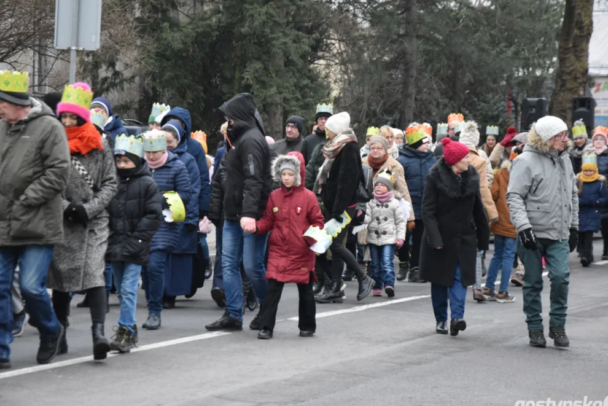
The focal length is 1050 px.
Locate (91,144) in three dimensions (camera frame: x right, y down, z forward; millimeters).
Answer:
(-1560, -429, 7703)

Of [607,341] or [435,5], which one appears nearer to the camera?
[607,341]

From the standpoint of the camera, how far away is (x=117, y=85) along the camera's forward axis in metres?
28.4

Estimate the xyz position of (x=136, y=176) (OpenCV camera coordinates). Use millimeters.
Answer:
(-1323, -208, 8248)

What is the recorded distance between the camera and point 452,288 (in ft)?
30.2

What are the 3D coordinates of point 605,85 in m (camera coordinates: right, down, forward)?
(12.63, -4.94, 43.86)

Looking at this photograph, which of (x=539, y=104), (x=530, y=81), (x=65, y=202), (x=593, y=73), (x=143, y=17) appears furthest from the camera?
(x=593, y=73)

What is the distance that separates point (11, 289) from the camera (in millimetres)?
7793

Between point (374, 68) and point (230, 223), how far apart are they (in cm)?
2260

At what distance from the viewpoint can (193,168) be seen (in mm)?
10615

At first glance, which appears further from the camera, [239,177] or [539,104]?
[539,104]

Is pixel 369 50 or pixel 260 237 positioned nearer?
pixel 260 237

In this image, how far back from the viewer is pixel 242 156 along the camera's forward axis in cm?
899

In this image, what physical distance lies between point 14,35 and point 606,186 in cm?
1049

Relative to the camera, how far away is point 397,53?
31545 mm

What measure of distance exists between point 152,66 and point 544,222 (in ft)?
63.3

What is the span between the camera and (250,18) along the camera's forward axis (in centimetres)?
2662

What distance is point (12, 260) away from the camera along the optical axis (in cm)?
715

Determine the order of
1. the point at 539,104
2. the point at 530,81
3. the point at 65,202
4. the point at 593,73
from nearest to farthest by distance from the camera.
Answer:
the point at 65,202 < the point at 539,104 < the point at 530,81 < the point at 593,73

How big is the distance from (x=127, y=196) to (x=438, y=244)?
2747mm

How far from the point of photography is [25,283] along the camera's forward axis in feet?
23.1

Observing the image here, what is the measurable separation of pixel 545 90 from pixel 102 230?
3169 cm

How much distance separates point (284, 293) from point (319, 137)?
1.91 meters
